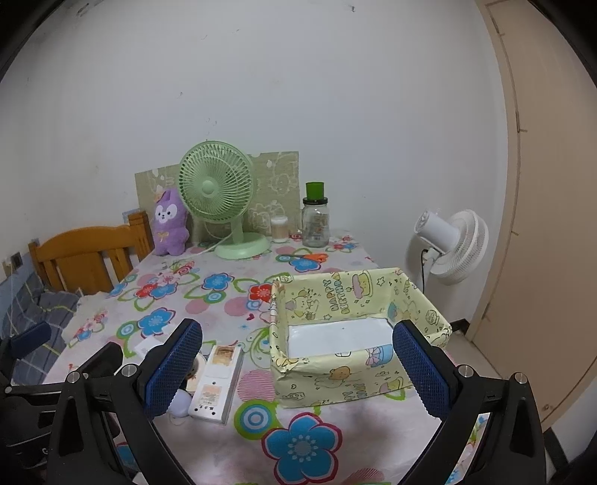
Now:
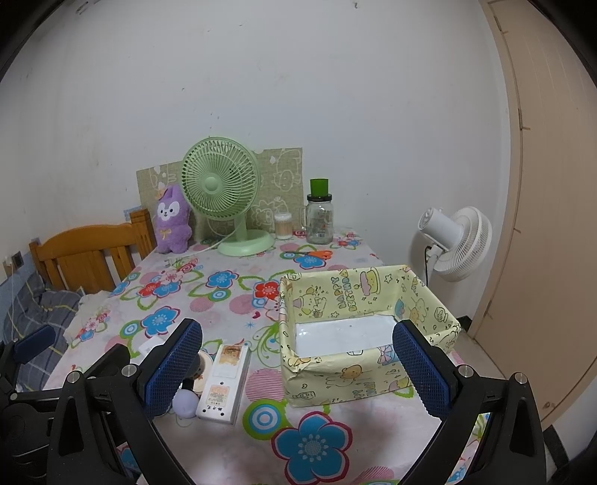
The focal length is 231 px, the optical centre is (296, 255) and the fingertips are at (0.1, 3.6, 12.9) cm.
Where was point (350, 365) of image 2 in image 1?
[338, 366]
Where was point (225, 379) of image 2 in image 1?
[217, 379]
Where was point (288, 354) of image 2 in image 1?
[277, 354]
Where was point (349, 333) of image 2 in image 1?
[340, 335]
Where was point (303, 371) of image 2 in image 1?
[291, 371]
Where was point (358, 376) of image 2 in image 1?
[347, 377]
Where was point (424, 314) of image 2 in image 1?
[415, 317]
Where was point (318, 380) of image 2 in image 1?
[306, 381]
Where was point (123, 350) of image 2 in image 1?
[116, 349]
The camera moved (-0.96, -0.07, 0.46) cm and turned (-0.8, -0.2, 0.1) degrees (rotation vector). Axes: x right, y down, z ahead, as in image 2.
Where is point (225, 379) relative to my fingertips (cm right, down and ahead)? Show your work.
In image 1: (217, 379)
Lens distortion: too large to triangulate
Estimated depth ≈ 24.8 cm
Right of the camera ≈ -8.9 cm
Down from the camera ≈ 15.5 cm
From the fingertips = (right, down, depth) − fingertips = (-8.9, 15.5, 24.8) − (0.1, 3.6, 12.9) = (-9.0, 11.9, 11.9) cm
Between the fingers? no
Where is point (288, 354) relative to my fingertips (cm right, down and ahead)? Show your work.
In image 1: (277, 354)
Lens distortion: too large to triangulate
Estimated depth ≈ 19.4 cm
Right of the camera ≈ -0.7 cm
Down from the camera ≈ 8.9 cm
From the fingertips = (right, down, depth) − fingertips = (-0.7, 8.9, 19.4) − (0.1, 3.6, 12.9) = (-0.8, 5.3, 6.5) cm
Between the fingers? no
